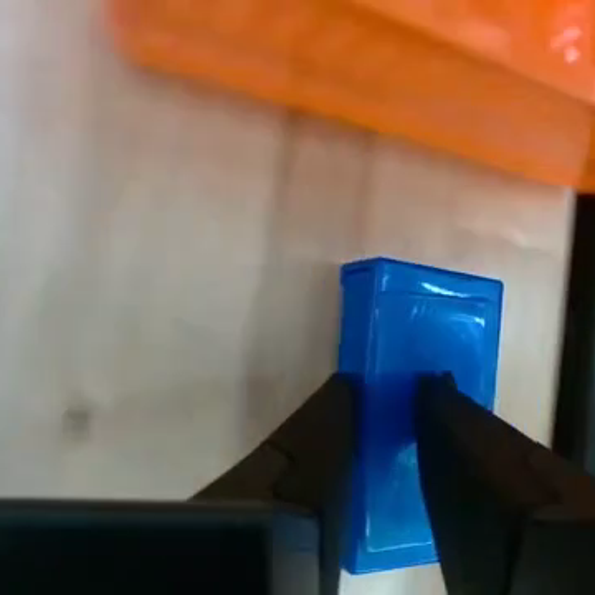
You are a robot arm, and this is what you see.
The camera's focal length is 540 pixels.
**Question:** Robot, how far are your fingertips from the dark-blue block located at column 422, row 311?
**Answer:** 2cm

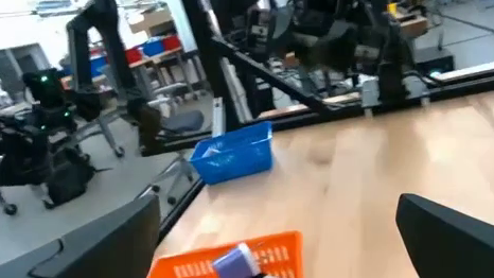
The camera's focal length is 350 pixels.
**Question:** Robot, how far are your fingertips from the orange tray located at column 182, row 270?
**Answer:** 26cm

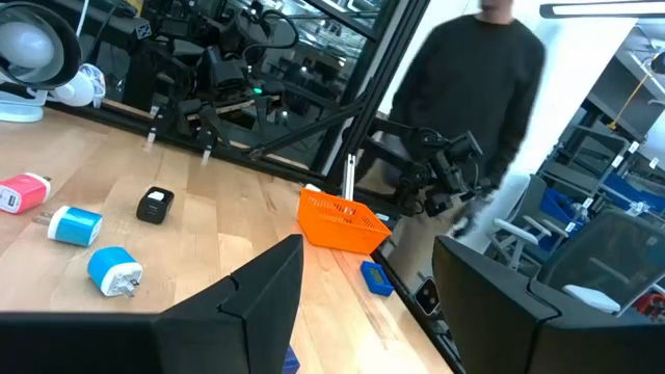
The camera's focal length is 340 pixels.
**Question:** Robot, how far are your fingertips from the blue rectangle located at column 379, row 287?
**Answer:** 42cm

